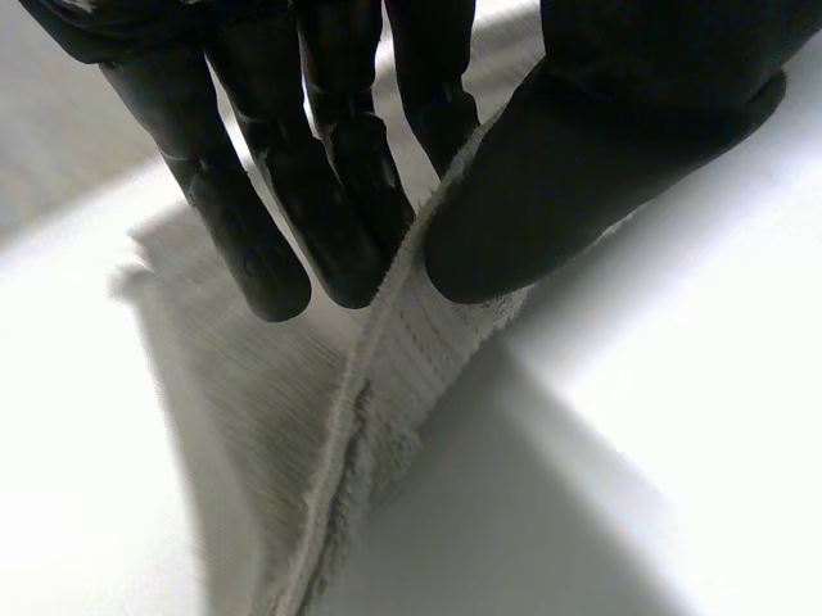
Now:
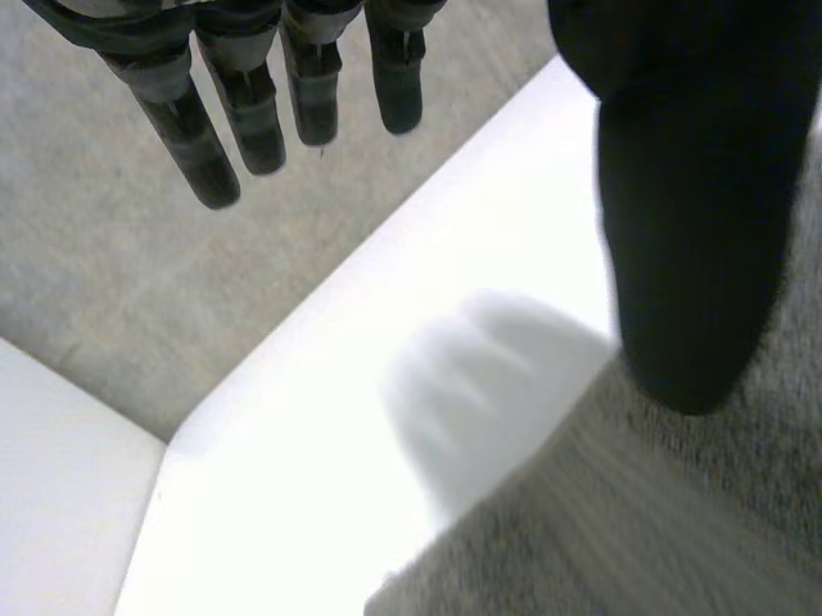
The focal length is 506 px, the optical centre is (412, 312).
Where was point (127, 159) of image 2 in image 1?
out of view
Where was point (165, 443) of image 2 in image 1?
out of view
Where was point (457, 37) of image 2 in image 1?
out of view
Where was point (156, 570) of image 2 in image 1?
out of view
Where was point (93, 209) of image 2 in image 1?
out of view
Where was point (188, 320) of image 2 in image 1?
[16, 152]
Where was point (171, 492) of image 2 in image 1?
out of view
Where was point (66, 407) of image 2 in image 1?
out of view
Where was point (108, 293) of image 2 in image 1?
out of view
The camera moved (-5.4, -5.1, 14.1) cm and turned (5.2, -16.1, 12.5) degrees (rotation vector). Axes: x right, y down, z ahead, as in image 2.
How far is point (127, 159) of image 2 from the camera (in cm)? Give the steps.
Match in image 1: out of view, so can't triangulate
Depth by eye: about 48.7 cm
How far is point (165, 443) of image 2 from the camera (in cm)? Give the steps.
Match in image 1: out of view, so can't triangulate
Depth by eye: about 56.7 cm
